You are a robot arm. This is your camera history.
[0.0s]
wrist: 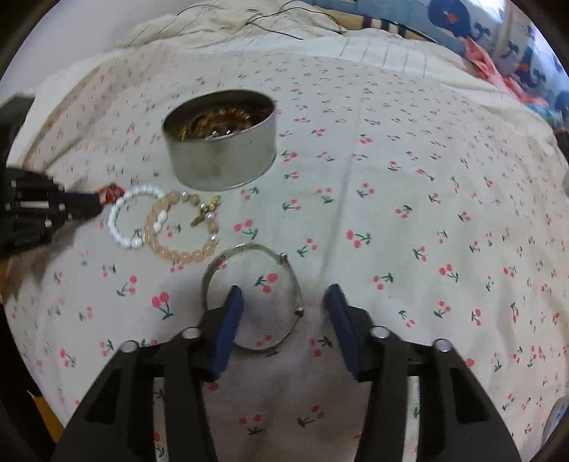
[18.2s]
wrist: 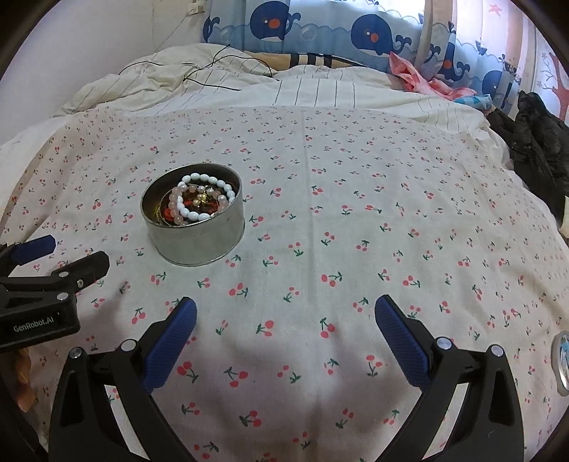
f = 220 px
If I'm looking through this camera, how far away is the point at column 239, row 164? 0.293 meters
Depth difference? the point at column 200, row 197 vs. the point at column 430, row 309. 0.040 meters
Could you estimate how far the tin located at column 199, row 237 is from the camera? 0.165 meters
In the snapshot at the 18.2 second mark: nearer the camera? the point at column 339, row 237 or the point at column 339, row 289 the point at column 339, row 289
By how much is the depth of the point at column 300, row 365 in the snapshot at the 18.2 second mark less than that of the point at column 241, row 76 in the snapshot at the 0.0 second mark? 0.163 meters
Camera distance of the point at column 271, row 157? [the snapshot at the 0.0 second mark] 0.174 meters
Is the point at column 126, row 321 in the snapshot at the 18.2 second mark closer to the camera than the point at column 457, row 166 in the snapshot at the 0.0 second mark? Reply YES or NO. YES
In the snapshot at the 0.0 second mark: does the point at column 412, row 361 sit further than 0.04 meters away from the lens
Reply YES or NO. YES
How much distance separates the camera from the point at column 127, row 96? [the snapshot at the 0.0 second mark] 0.283 meters
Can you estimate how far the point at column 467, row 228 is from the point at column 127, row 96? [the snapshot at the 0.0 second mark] 0.567 meters
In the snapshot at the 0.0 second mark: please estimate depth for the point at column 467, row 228 0.135 meters
